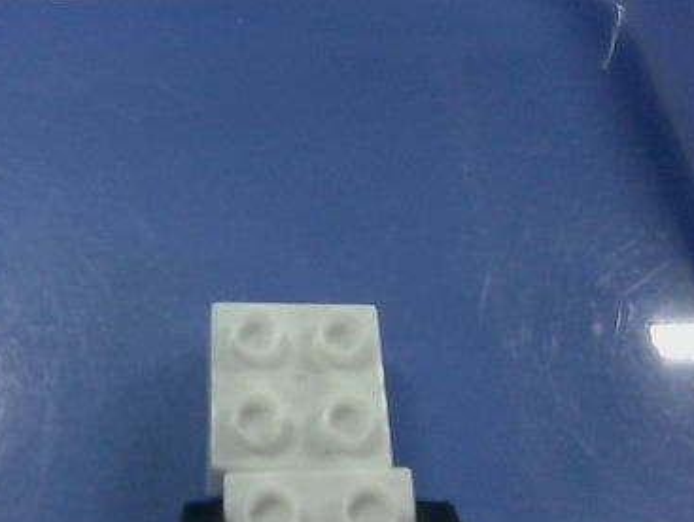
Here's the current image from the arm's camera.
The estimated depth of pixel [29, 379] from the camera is 0.17 meters.
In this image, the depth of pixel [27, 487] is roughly 0.16 meters.
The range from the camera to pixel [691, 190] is 0.22 meters.
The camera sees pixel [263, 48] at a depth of 0.22 meters.
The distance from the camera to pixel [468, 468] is 0.18 meters.
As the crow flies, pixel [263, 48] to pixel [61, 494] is 0.12 meters.
